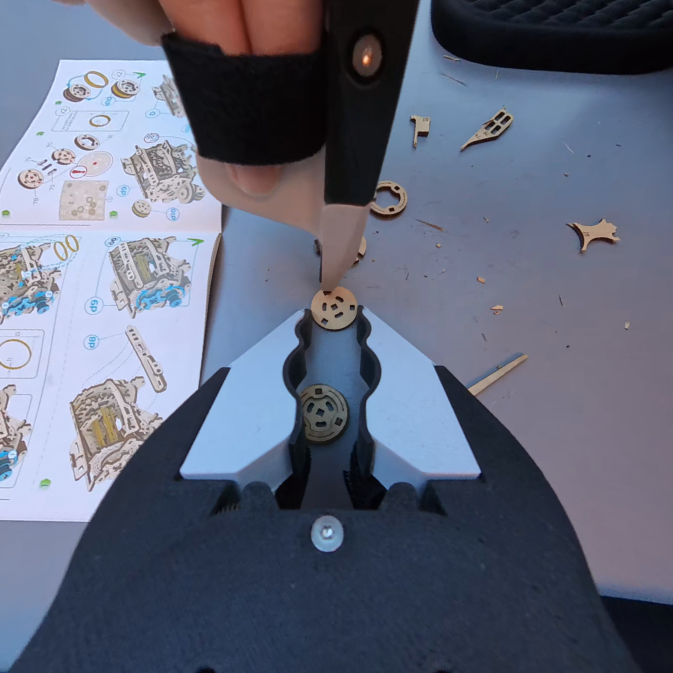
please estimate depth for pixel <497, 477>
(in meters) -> Close to 0.062 m.
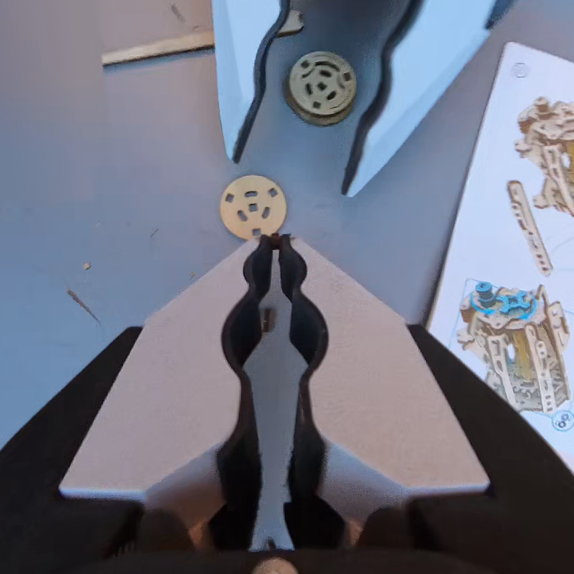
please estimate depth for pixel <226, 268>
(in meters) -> Close to 0.115 m.
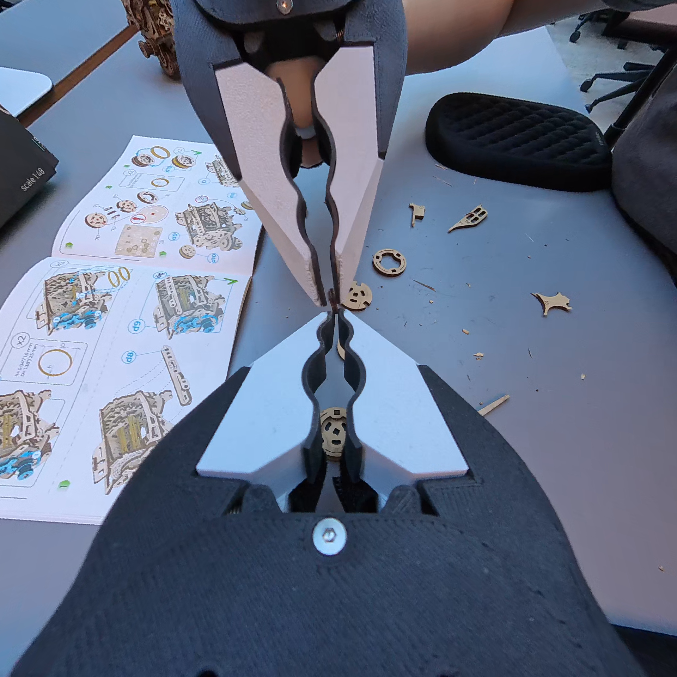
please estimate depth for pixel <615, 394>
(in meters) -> Close to 0.183 m.
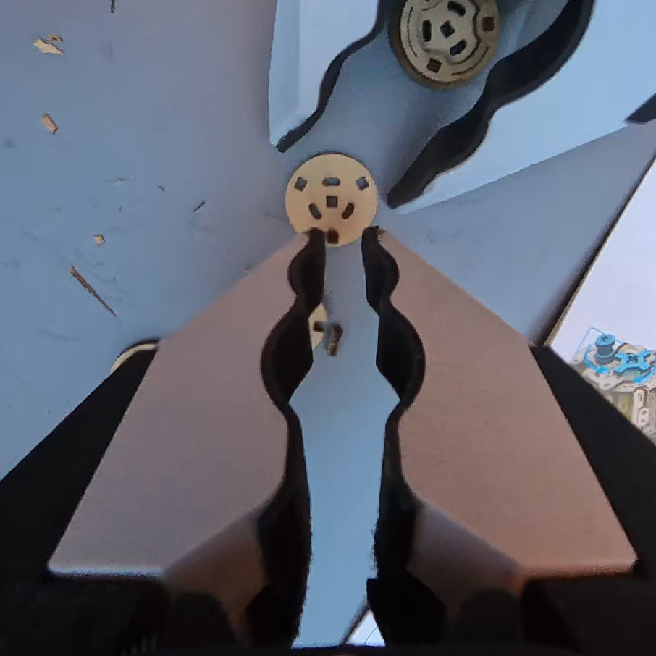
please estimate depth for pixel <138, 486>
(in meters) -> Close to 0.076 m.
